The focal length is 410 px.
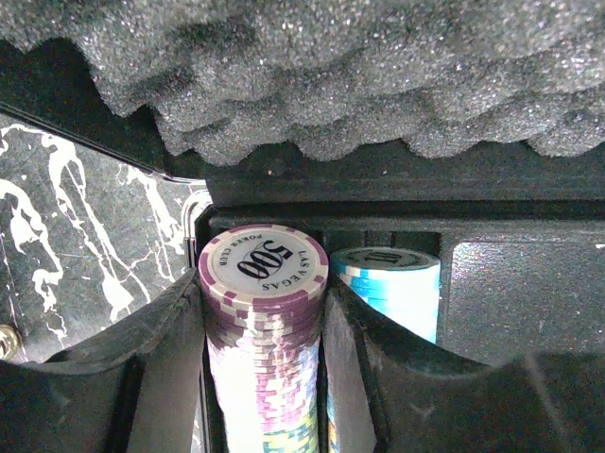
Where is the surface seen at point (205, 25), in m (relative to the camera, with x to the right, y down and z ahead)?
(-0.017, -0.036, 0.072)

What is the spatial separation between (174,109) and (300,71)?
3.6 cm

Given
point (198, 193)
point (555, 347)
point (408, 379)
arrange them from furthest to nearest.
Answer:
1. point (555, 347)
2. point (198, 193)
3. point (408, 379)

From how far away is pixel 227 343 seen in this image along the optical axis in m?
0.124

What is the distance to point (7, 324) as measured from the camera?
0.711 feet

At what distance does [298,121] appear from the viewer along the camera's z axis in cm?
10.9

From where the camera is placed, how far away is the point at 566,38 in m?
0.075

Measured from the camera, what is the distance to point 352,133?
0.408 feet

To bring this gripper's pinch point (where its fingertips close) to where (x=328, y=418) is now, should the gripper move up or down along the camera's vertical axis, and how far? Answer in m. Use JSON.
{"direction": "down", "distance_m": 0.060}

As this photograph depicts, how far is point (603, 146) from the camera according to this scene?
12.7 centimetres

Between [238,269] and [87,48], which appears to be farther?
[238,269]

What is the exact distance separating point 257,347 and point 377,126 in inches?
2.89

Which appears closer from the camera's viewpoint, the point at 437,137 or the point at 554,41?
the point at 554,41

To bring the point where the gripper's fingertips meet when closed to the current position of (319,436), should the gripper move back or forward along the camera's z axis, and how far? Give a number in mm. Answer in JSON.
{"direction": "forward", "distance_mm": 30}

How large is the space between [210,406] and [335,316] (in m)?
0.090

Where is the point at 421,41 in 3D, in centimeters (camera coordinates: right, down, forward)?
(2.1, -3.4, 7.6)

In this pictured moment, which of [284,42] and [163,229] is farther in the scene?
[163,229]

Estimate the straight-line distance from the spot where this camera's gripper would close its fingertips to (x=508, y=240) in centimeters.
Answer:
9.9

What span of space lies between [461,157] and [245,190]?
72 mm

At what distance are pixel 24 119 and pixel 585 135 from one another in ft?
0.465

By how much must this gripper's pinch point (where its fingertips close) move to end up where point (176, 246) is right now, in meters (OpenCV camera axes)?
(-0.047, -0.009, 0.047)

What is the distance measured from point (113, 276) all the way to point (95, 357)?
0.485ft

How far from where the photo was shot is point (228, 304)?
114 mm

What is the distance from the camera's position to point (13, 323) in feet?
0.710

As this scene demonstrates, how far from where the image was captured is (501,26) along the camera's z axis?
67 mm

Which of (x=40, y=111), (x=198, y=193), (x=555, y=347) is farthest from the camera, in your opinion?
(x=555, y=347)

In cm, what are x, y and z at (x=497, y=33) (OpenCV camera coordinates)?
(3.1, -3.1, 6.8)
